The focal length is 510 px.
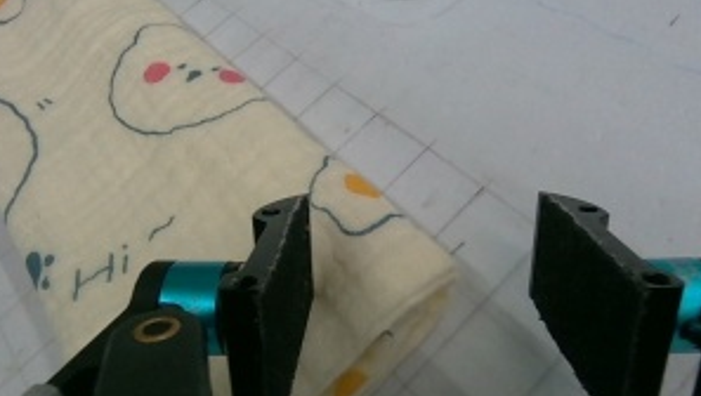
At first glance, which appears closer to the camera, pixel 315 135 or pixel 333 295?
pixel 333 295

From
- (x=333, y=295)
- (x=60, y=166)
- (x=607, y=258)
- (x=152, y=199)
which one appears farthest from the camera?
(x=60, y=166)

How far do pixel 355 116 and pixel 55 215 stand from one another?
0.082 meters

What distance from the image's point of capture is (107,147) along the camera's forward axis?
0.457 ft

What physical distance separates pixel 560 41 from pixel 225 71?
9.3 cm

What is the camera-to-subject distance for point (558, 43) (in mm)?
142

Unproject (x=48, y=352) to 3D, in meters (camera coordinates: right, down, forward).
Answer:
(-0.081, 0.041, 0.138)

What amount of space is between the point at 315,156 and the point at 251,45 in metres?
0.081

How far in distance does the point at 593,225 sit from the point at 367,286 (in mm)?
39

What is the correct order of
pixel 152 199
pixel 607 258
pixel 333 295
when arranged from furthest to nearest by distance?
pixel 152 199 → pixel 333 295 → pixel 607 258

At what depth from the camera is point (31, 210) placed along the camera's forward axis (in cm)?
13.4

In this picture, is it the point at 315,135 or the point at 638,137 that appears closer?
the point at 638,137

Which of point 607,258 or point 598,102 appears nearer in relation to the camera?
point 607,258

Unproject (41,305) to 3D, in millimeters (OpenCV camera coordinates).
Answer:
(-87, 30, 146)

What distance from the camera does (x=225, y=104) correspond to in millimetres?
132

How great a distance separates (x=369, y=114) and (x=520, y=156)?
0.146 ft

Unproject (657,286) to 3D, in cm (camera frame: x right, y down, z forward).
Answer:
(3.9, 1.1, 6.2)

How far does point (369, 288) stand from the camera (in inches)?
3.60

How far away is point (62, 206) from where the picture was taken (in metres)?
0.132

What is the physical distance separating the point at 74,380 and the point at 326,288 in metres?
0.043

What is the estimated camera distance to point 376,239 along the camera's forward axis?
0.096 metres

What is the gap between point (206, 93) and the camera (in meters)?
0.137

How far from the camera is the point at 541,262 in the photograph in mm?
91
